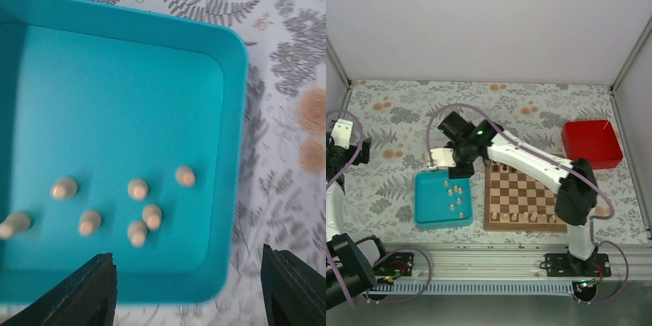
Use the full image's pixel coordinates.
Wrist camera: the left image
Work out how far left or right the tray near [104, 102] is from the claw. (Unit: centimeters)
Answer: 7.3 centimetres left
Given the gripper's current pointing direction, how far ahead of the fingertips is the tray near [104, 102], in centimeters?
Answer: 15.3 centimetres
